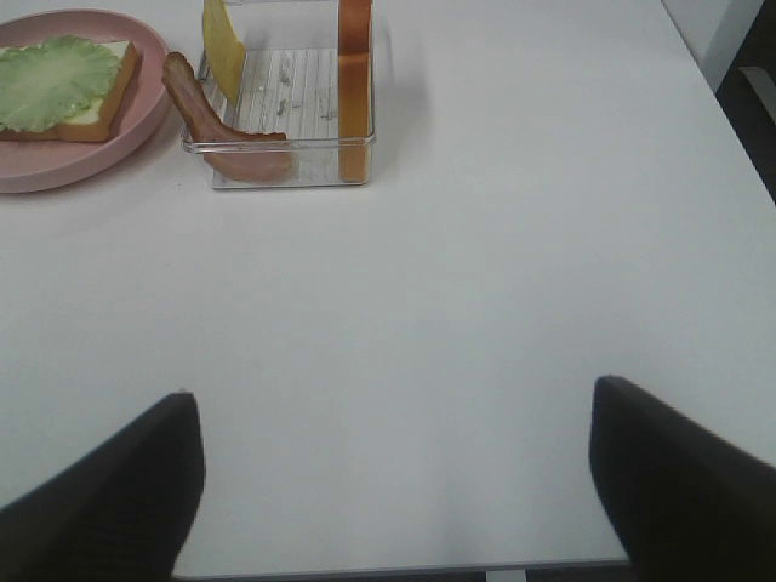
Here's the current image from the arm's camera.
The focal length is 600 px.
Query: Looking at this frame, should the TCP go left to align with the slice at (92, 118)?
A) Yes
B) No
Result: A
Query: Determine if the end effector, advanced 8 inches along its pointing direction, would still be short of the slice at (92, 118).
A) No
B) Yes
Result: B
